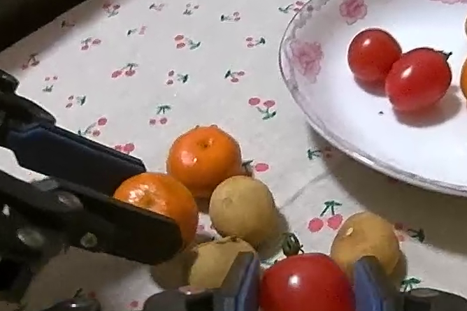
Q: The floral white plate at pixel <456, 150> would fall on which page of a book spread, right or left, if the image is printed mirrored?
A. left
B. right
A: A. left
Q: Suppose the red cherry tomato at pixel <305, 293> stays put and the glossy red tomato at pixel <417, 81> is blown away from it. Would the glossy red tomato at pixel <417, 81> drift to the right in the photo?
A. yes
B. no
A: A. yes
Q: Would the red cherry tomato at pixel <305, 293> be cut away before the middle if you cropped the photo bit by bit from its left side?
A. yes
B. no
A: B. no
